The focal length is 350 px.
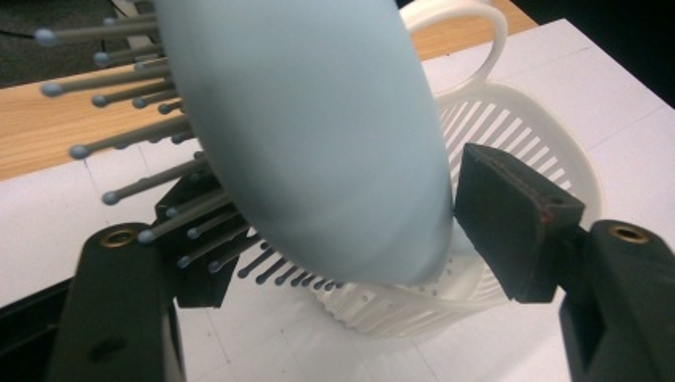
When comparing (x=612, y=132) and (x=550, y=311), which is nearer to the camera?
(x=550, y=311)

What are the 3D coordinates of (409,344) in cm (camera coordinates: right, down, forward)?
(4.1, 8.7, 19.6)

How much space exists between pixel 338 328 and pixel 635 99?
0.400 metres

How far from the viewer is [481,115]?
19.6 centimetres

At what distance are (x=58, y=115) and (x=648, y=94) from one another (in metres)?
0.555

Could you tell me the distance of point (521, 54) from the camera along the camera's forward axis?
1.218 feet

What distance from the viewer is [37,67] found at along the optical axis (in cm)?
105.3

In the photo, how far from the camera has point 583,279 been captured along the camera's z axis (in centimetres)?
7.2

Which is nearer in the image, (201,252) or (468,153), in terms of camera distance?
(201,252)

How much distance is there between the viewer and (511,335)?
21.0 centimetres

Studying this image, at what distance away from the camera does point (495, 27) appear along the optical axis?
135mm

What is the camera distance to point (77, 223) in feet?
0.637

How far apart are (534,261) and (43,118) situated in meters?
0.312

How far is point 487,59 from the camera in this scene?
0.159m

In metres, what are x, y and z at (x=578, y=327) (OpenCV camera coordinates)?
(0.049, 0.028, 0.070)

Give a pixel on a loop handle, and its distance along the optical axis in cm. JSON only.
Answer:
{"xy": [470, 32], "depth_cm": 39.0}

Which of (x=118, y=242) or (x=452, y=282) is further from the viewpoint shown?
(x=452, y=282)

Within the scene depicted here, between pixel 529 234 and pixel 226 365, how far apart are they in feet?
0.516
